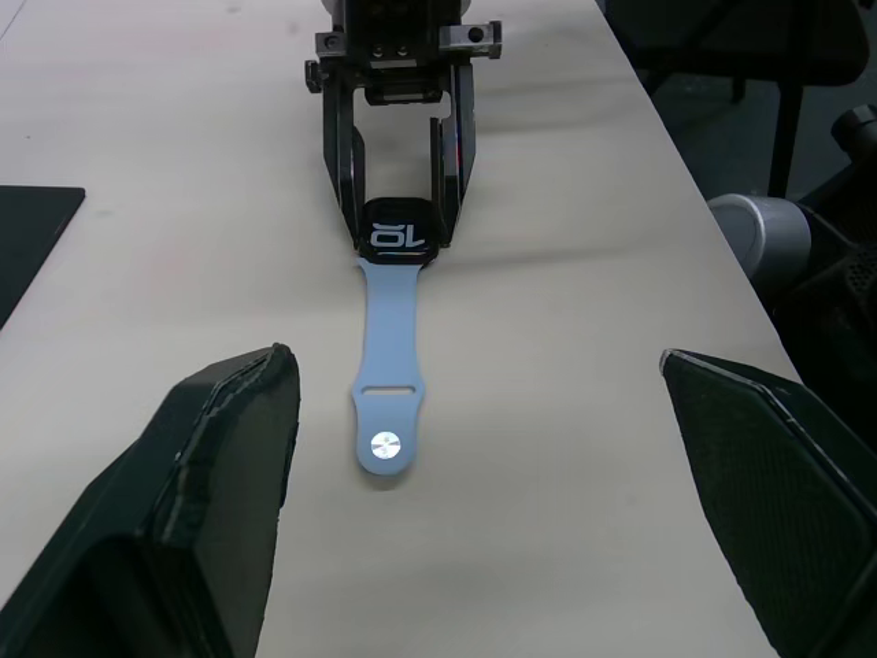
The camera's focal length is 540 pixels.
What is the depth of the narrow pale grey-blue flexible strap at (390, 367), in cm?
20.5
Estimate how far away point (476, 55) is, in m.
0.23
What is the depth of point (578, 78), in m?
0.32
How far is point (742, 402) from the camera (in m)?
0.08
